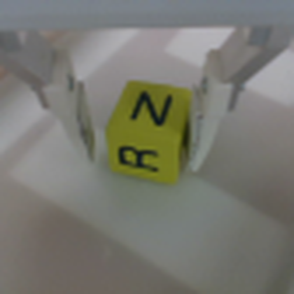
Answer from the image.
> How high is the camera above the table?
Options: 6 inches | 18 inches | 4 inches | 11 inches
6 inches
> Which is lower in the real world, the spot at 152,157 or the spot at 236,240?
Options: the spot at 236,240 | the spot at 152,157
the spot at 236,240
